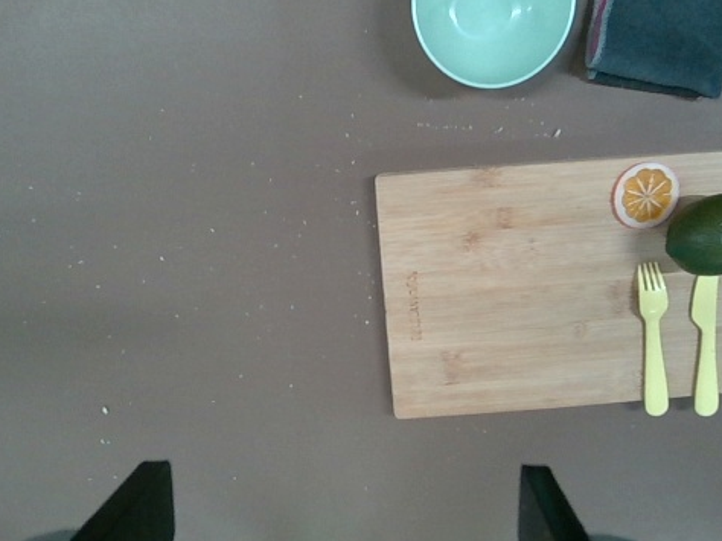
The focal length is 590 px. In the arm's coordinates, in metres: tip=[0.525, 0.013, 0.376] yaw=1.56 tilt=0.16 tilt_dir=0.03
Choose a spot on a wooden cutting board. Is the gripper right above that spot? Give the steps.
Wooden cutting board: at (511, 261)
Spot straight below the gripper: (371, 214)
Gap right in the image ≈ 0.123 m
Gap up in the image ≈ -0.041 m
Image right, in the arm's axes = (cos(yaw), sin(yaw)) = (cos(1.56), sin(1.56)) = (0.011, 1.000)
Image up, in the arm's axes = (-sin(yaw), cos(yaw)) = (-1.000, 0.011)
Move = gap right * image right + gap up * image up = 0.123 * (0.011, 1.000) + (-0.041) * (-1.000, 0.011) = (0.042, 0.123) m
Goal = tip + move = (0.525, 0.013) + (0.042, 0.123) = (0.567, 0.136) m
Distance to move = sqrt(0.042^2 + 0.123^2) = 0.130 m
Lined up (within 0.02 m)? 0.130 >= 0.02, so no
